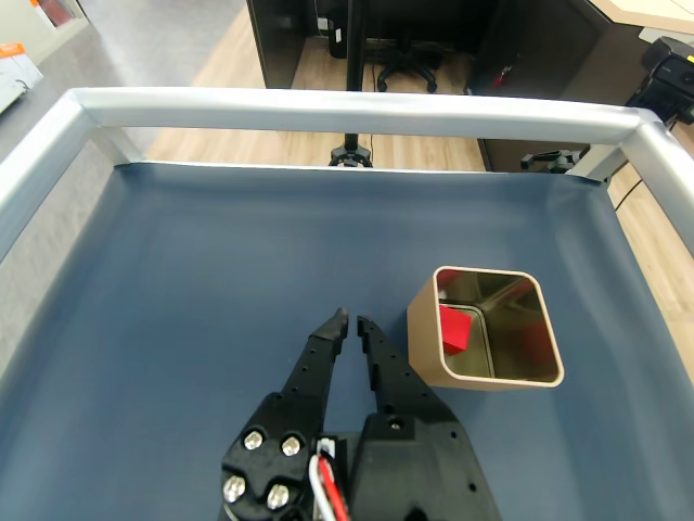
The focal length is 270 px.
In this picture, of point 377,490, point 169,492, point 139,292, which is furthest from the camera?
point 139,292

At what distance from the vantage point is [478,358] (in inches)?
9.85

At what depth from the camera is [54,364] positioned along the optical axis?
0.795 ft

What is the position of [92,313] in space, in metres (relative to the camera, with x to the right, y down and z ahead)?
(-0.248, 0.053, 0.267)

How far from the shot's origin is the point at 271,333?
25.8 centimetres

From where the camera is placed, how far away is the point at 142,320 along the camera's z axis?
0.264 meters

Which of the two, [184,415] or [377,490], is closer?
[377,490]

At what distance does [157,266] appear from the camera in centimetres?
29.5

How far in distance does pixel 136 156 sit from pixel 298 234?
0.845 feet

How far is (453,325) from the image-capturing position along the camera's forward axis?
9.16 inches

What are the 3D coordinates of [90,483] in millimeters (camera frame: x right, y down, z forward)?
(-195, 174, 203)

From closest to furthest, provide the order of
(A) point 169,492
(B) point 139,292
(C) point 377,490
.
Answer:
(C) point 377,490, (A) point 169,492, (B) point 139,292

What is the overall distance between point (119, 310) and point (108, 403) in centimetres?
8.5

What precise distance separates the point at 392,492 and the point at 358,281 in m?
0.225

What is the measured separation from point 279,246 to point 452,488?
271 mm

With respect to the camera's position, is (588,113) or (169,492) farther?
(588,113)

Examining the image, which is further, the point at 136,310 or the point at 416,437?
the point at 136,310

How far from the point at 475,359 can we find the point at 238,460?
23.8 cm

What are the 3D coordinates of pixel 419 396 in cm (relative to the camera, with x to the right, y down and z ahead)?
(2.8, 4.8, 9.3)

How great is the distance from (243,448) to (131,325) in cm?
25.6

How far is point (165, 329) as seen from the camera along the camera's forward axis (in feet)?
0.854

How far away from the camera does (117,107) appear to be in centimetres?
29.6

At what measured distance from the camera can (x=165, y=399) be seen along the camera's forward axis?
0.230 m
